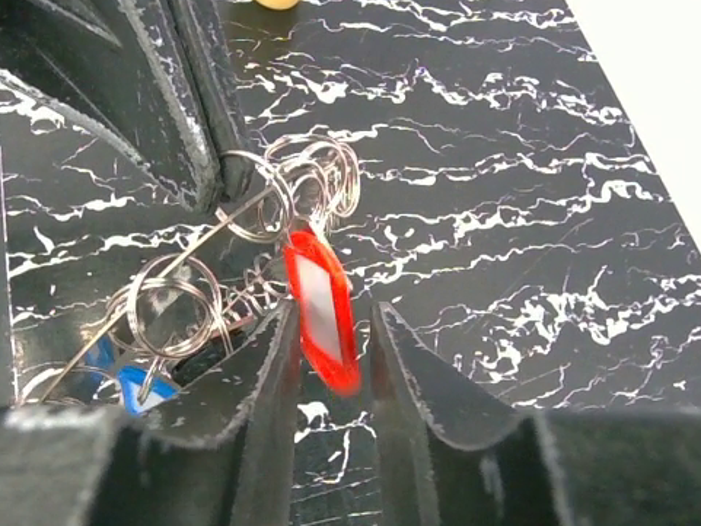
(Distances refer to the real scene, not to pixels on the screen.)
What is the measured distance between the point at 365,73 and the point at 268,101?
119 mm

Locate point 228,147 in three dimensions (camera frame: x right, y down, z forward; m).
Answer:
(-0.028, -0.026, 0.128)

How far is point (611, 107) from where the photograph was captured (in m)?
0.722

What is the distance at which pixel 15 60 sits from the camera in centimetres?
12.6

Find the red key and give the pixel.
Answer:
(324, 308)

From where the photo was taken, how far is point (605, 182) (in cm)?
65.6

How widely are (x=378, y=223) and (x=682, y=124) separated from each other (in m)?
0.419

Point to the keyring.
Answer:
(292, 195)

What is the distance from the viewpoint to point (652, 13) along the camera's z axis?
68.1 centimetres

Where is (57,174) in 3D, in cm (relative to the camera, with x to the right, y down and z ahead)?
(-22.5, -6.8, 43.0)

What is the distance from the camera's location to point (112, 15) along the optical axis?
108 mm

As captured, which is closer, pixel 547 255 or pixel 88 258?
pixel 88 258

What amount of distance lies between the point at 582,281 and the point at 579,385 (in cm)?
11.0

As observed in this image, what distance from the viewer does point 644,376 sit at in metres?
0.559

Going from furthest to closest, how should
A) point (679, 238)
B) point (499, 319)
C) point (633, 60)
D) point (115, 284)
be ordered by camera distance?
point (633, 60) > point (679, 238) > point (499, 319) > point (115, 284)

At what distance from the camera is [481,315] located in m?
0.519

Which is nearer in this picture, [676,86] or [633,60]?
[676,86]

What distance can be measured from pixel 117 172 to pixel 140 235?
0.058 m

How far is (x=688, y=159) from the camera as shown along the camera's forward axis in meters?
0.672
